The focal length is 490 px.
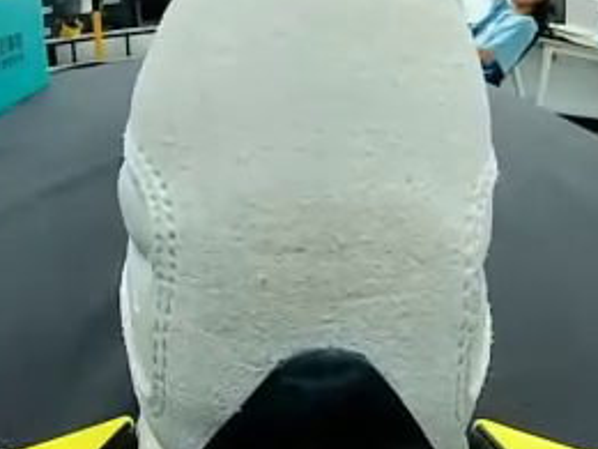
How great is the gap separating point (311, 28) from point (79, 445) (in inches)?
3.59

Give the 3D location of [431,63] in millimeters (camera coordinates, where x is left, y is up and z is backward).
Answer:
(-23, 29, -81)

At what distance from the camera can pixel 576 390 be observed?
0.459 feet

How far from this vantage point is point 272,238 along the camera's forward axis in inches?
3.18

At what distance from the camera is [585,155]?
37.7 cm

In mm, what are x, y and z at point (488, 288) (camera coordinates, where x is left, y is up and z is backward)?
(-81, -27, -196)

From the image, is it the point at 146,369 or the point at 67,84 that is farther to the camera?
the point at 67,84

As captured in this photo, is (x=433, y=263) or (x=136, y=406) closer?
(x=433, y=263)

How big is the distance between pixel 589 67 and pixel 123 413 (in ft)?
13.431

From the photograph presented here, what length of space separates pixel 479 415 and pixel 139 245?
112 mm

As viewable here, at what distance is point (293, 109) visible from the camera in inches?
3.12

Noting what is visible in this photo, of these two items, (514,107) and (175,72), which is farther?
(514,107)

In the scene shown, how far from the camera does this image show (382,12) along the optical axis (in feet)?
0.261

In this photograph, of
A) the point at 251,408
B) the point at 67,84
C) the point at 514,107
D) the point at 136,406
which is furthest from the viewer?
the point at 67,84

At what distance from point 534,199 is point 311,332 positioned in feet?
0.825

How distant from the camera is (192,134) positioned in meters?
0.080

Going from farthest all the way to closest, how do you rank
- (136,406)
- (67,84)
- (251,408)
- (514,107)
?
(67,84)
(514,107)
(136,406)
(251,408)

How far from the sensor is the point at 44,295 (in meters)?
0.187

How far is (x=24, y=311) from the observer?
176mm

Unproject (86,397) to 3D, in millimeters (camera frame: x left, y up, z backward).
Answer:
(69, -55, -138)

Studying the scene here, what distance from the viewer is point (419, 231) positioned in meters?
0.082

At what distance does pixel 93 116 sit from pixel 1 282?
0.321 metres

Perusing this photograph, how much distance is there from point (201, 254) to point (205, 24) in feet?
0.132
